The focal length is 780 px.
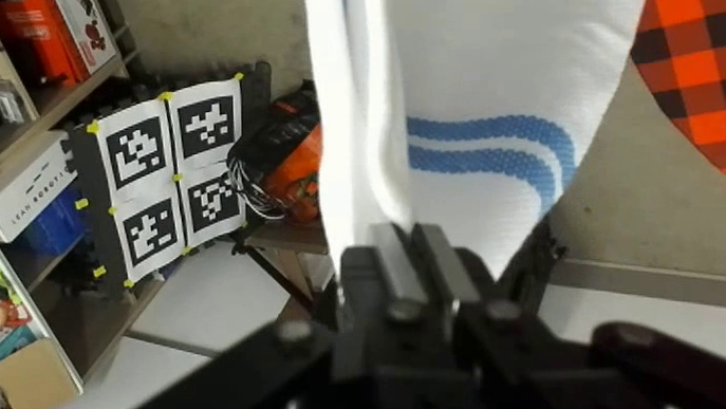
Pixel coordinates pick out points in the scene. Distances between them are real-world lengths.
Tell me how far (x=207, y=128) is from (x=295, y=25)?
0.42 m

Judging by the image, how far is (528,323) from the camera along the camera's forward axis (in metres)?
0.13

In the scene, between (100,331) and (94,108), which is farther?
(100,331)

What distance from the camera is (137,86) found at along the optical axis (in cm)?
224.7

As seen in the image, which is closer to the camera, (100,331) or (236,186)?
(236,186)

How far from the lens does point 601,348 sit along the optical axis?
0.416 ft

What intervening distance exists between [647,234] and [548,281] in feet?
0.90

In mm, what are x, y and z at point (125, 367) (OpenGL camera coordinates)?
(-718, -493, -2276)

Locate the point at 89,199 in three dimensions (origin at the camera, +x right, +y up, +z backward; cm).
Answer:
(-76.3, 1.5, -208.3)

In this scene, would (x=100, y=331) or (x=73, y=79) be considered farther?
(x=100, y=331)

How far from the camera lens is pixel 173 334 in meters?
2.35

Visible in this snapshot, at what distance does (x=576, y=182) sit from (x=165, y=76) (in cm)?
123.1

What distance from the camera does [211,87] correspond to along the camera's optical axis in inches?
84.96

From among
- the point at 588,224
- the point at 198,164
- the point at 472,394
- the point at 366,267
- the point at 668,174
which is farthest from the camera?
the point at 198,164

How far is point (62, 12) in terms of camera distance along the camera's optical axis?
2032 millimetres

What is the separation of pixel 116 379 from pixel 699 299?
158.9cm

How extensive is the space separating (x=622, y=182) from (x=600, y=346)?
1944mm

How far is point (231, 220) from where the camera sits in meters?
2.50

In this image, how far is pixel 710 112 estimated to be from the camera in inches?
37.56

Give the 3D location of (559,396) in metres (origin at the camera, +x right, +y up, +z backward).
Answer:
(0.025, -0.025, -0.104)

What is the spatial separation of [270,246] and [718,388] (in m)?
2.14

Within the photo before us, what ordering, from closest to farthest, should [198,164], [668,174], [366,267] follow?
1. [366,267]
2. [668,174]
3. [198,164]

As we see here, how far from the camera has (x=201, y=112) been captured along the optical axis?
7.190 ft
